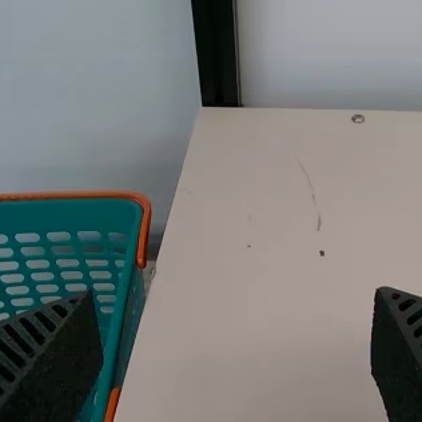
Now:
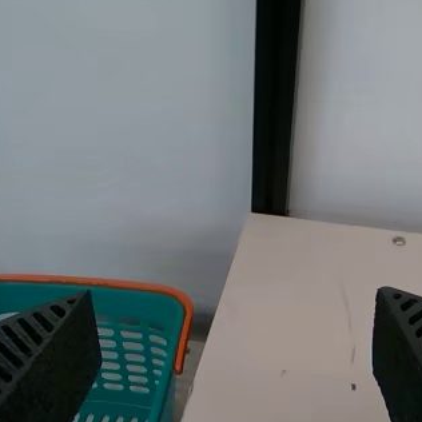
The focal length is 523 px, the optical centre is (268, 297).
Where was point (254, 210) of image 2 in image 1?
[204, 104]
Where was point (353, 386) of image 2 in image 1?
[321, 253]
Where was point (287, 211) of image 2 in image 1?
[240, 101]
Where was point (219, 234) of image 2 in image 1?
[176, 142]
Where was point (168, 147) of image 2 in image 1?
[109, 47]
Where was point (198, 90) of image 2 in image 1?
out of view
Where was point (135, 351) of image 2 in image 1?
[100, 267]
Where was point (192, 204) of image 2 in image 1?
[143, 112]
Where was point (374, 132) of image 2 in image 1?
[323, 5]
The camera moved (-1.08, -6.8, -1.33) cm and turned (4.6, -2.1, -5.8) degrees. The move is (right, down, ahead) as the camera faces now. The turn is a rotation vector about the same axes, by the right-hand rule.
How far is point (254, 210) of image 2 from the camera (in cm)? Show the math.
Same point in image 1: (204, 104)
Lens distortion: small
Corrected for the turn = (204, 104) rotated by (-4.6, 2.1, 5.8) degrees = (242, 147)
Parallax in y = 147 - 210 = -63 px
Pixels from centre = 147 - 297 = -150 px
Depth = (focal length * move down - pixels from centre * move ahead) / parallax = (523 * (-6.8) - (-150) * (-1.33)) / (-63) = (-3556.4 - 199.5) / (-63) = -3755.9 / (-63) = 59.6 cm
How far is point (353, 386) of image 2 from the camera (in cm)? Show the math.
Same point in image 1: (321, 253)
Lens distortion: small
Corrected for the turn = (321, 253) rotated by (-4.6, 2.1, 5.8) degrees = (342, 301)
Parallax in y = 301 - 386 = -85 px
Pixels from centre = 301 - 297 = 4 px
Depth = (focal length * move down - pixels from centre * move ahead) / parallax = (523 * (-6.8) - 4 * (-1.33)) / (-85) = (-3556.4 - (-5.32)) / (-85) = -3551.08 / (-85) = 41.8 cm
